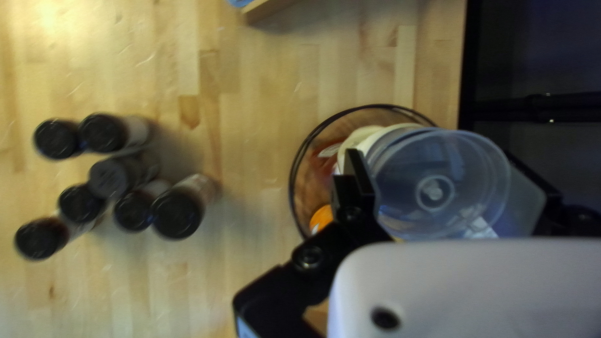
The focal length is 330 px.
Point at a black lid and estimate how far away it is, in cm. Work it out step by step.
Position in the image: (178, 211)
Edge pixels: (152, 203), (198, 226)
Apparent span = √((198 - 152)² + (226 - 203)²) = 51 px
Physical span ≈ 5.4 cm
Depth = focal length · physical span / apparent span = 330 · 5.4 / 51 = 34.9 cm
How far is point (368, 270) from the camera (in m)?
0.085
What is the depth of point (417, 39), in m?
0.478
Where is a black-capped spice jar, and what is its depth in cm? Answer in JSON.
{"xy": [132, 211], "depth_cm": 36.7}
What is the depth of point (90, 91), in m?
0.448
